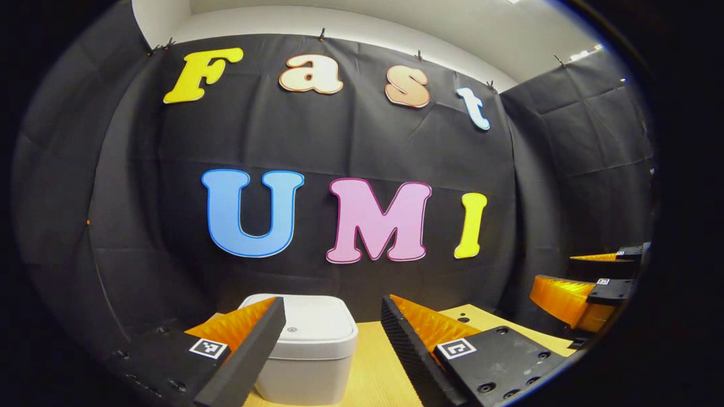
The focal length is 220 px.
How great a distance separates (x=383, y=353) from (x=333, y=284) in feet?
1.08

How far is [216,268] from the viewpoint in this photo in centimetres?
57.6

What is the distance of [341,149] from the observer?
26.72 inches

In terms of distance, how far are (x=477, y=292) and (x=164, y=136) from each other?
152.4 cm

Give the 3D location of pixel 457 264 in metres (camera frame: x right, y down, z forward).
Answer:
(0.408, 0.286, 0.818)

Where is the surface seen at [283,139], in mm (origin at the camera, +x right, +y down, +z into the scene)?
(-244, -232, 624)

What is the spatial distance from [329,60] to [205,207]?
763 millimetres

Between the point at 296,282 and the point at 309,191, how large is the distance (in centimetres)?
34.8

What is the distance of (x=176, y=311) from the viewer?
0.51 metres

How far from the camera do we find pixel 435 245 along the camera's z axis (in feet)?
2.57

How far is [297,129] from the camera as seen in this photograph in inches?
25.06

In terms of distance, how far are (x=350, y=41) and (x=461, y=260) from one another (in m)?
1.17

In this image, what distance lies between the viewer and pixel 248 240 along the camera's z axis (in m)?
0.60

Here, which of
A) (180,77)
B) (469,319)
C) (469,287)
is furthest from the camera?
(469,287)

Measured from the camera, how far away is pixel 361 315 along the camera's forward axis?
73.5cm

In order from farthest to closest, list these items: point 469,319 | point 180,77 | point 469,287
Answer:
point 469,287 > point 469,319 > point 180,77

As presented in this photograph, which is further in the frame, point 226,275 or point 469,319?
point 469,319

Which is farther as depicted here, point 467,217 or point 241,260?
point 467,217

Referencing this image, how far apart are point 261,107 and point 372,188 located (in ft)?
1.60

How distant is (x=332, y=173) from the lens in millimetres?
672

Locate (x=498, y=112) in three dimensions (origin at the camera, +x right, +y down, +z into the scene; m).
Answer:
(0.743, -0.535, 0.888)

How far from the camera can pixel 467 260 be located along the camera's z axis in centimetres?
82.9

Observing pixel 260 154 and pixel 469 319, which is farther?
pixel 469 319
